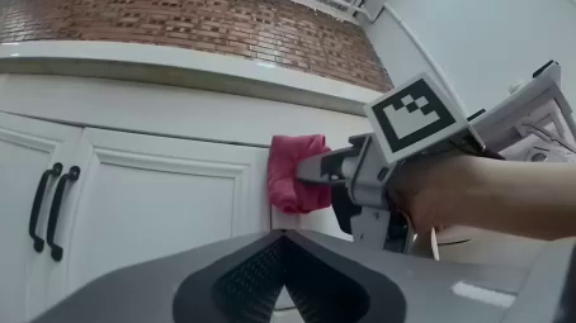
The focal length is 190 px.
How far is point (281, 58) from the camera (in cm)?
117.0
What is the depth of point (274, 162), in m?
0.250
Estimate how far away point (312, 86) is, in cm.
33.1
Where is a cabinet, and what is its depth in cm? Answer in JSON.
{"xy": [145, 196], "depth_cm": 20.4}
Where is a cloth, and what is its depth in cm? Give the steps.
Position in the image: (289, 171)
Edge pixels: (297, 136), (299, 213)
Size in the image = sqrt((299 - 297)**2 + (213 - 136)**2) = 77 px
Actual size ~ 9.9 cm
Distance = focal length * actual size / size in the image = 190 * 9.9 / 77 = 24.4 cm
